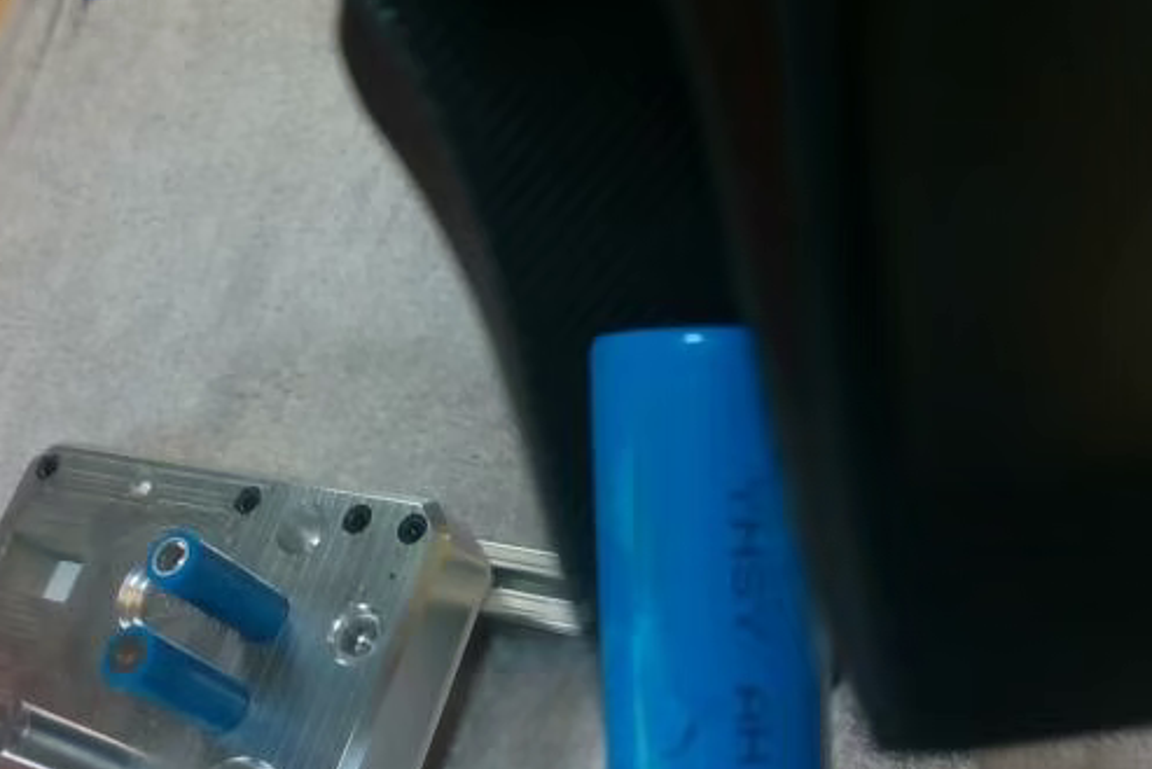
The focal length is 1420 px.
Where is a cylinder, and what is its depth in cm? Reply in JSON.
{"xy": [713, 695], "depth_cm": 8.0}
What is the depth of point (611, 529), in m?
0.085
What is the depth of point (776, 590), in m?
0.080
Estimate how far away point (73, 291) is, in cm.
62.9
